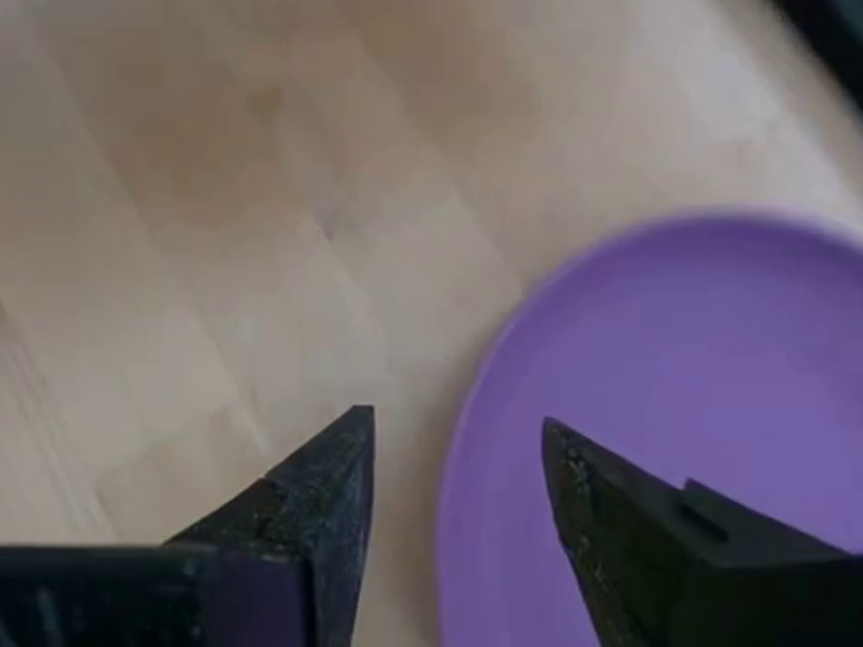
Horizontally, the purple plate near (729, 342) is offset from the gripper to the right.
The forward offset of the purple plate near (729, 342) from the gripper's fingertips along the gripper's pointing direction is 8.3 centimetres.
